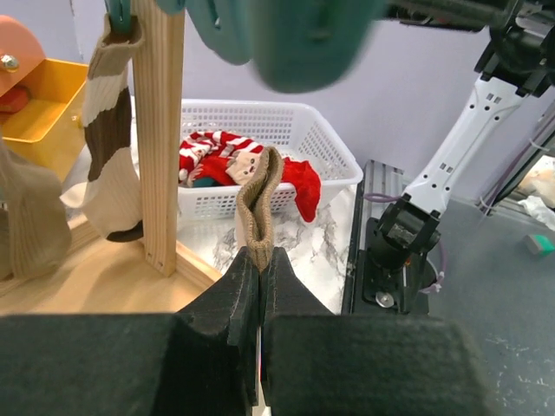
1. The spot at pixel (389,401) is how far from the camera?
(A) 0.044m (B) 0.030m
B
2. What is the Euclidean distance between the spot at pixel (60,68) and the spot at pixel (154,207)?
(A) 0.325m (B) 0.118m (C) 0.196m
A
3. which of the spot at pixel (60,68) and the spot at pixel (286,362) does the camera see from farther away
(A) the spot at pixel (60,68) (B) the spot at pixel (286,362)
A
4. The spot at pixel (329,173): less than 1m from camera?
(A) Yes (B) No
A
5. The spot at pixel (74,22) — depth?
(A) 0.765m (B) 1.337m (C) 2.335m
A
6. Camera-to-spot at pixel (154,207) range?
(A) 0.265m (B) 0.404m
B
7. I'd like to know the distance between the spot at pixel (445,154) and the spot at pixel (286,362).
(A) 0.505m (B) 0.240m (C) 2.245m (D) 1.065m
A
